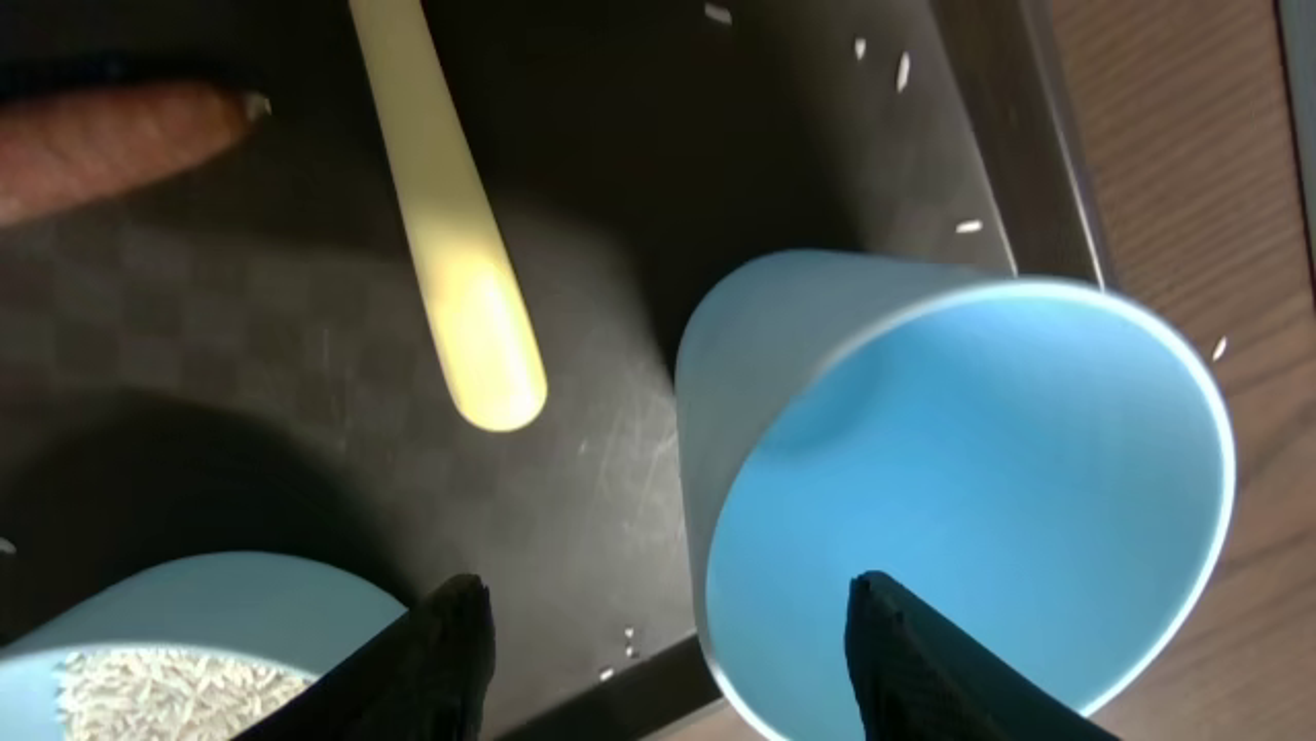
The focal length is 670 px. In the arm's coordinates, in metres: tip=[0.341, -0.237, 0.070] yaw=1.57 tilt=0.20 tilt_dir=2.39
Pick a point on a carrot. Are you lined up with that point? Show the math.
Carrot: pixel (93, 143)
Spot straight below the gripper: (617, 416)
Error right in the image ≈ -0.096 m
Error up in the image ≈ 0.063 m
Image right, in the arm's axes = (cos(yaw), sin(yaw)) = (cos(1.57), sin(1.57)) = (0.001, 1.000)
Image up, in the arm's axes = (-sin(yaw), cos(yaw)) = (-1.000, 0.001)
Move = error right × image right + error up × image up = -0.096 × (0.001, 1.000) + 0.063 × (-1.000, 0.001) = (-0.063, -0.096) m
New position = tip + move = (0.341, -0.237) + (-0.063, -0.096) = (0.278, -0.333) m
Length of the move = √((-0.063)² + (-0.096)²) = 0.115 m
Lined up (within 0.02 m)? 0.115 ≥ 0.02, so no
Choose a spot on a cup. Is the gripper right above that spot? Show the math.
Cup: pixel (957, 433)
Spot straight below the gripper: (617, 416)
Error right in the image ≈ 0.065 m
Error up in the image ≈ 0.009 m, after correcting for the viewing angle (in raw pixels, the point is below the landing spot)
Image right, in the arm's axes = (cos(yaw), sin(yaw)) = (cos(1.57), sin(1.57)) = (0.001, 1.000)
Image up, in the arm's axes = (-sin(yaw), cos(yaw)) = (-1.000, 0.001)
Move = error right × image right + error up × image up = 0.065 × (0.001, 1.000) + 0.009 × (-1.000, 0.001) = (-0.009, 0.065) m
New position = tip + move = (0.341, -0.237) + (-0.009, 0.065) = (0.332, -0.172) m
Length of the move = √((-0.009)² + 0.065²) = 0.066 m
Lined up (within 0.02 m)? 0.066 ≥ 0.02, so no
